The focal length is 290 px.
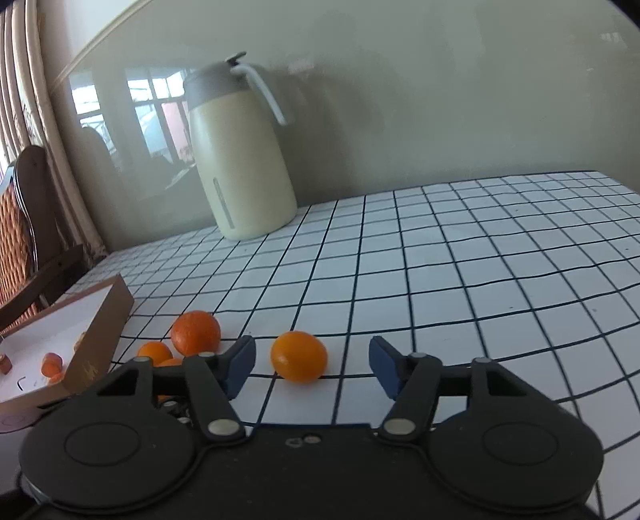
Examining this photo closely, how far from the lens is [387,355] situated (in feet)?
0.341

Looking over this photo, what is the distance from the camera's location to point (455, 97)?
0.382 m

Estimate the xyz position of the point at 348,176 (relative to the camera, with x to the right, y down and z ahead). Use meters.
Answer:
(0.060, -0.164, 0.492)

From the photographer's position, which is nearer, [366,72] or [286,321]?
[286,321]

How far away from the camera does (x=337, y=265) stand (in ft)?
0.998

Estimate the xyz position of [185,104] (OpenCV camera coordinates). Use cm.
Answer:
(-24.7, -32.4, 47.5)

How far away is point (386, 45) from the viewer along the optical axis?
0.364 meters

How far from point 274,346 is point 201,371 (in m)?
0.104

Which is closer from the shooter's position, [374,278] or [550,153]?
[374,278]

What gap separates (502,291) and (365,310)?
0.112 meters

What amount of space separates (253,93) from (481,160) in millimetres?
380

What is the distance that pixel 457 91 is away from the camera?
0.376 metres

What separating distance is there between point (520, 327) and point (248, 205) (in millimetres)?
359

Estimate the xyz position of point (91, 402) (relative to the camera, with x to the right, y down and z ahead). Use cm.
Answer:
(-5.5, 3.2, 5.4)

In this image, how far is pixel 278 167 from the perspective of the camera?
1.362 ft

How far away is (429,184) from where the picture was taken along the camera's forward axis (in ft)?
1.537

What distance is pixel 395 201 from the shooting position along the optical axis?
41.5 centimetres

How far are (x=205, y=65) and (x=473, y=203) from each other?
50.8 cm

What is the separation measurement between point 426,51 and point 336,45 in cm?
14.5

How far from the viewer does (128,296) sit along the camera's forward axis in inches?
13.74

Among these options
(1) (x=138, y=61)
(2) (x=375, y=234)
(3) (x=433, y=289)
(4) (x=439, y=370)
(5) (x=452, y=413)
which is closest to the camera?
(4) (x=439, y=370)

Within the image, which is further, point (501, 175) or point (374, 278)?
point (501, 175)

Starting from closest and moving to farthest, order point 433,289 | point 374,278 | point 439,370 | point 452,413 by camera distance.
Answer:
point 439,370
point 452,413
point 433,289
point 374,278
